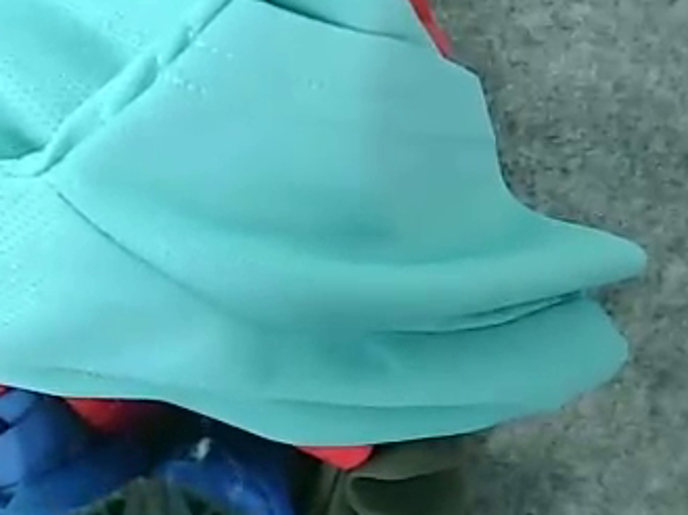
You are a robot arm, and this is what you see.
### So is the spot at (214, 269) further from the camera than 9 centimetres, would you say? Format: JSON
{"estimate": true}

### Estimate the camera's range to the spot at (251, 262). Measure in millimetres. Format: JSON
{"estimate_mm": 161}

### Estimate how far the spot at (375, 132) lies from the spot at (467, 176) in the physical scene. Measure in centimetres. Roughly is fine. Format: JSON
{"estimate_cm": 5}

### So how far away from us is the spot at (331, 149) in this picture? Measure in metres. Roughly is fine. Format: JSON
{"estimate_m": 0.17}

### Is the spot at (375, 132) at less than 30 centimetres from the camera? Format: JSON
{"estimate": true}

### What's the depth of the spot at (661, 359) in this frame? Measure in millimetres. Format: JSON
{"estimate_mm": 262}

